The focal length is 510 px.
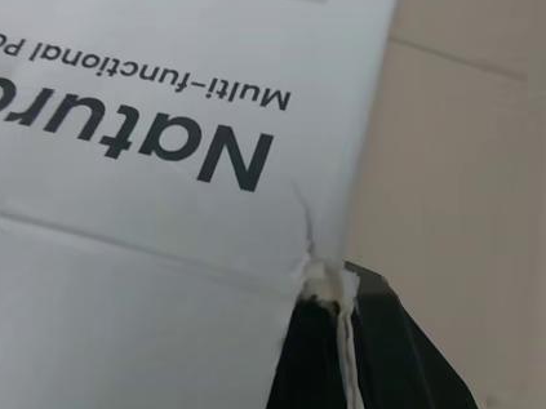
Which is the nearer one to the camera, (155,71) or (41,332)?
(41,332)

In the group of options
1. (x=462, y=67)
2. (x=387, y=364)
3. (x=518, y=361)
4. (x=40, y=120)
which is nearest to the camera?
(x=387, y=364)

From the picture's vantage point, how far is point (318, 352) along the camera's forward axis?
0.07 metres

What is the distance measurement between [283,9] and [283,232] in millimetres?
53

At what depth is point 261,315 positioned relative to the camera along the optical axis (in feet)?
0.24

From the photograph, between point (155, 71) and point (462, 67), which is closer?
point (155, 71)

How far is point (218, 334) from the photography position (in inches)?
2.91

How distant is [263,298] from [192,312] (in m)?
0.01

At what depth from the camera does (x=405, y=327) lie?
0.238ft

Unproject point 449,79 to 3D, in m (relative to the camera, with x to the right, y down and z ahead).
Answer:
(0.071, -0.050, 0.206)

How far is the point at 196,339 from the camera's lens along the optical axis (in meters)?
0.07

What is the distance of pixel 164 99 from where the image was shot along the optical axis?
9.6 cm

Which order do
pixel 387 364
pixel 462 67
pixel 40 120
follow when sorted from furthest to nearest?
pixel 462 67, pixel 40 120, pixel 387 364

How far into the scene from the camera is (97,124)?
0.09 m

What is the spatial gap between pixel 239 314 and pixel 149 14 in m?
0.07

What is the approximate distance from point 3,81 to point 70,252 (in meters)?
0.04

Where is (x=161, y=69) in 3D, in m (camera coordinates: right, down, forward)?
(-0.021, -0.026, 0.100)

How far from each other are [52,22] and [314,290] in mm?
76

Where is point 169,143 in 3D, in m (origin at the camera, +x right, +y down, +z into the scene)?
(-0.018, -0.011, 0.091)

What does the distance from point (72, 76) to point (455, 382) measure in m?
0.09

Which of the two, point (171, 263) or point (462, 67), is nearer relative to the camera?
point (171, 263)

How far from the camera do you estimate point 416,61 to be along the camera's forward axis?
20.9cm

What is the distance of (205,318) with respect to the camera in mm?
75
